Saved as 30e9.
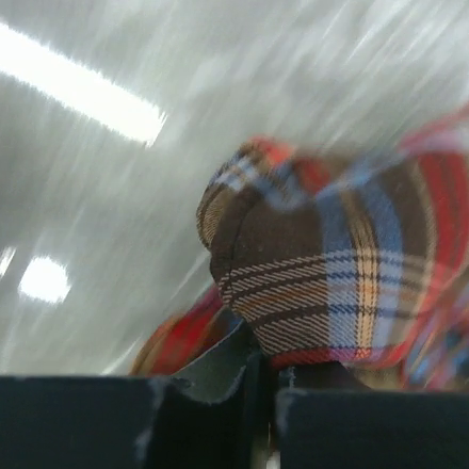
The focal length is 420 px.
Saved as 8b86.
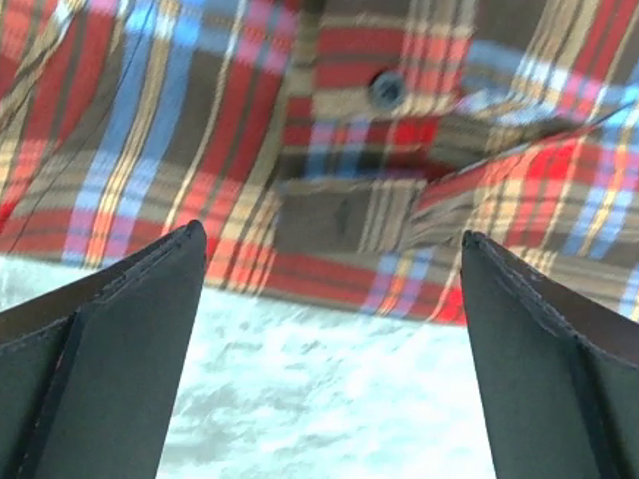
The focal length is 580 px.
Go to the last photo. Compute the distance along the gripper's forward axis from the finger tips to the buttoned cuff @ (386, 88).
Approximately 6 centimeters.

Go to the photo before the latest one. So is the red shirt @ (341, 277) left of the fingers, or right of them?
Right, that's it.

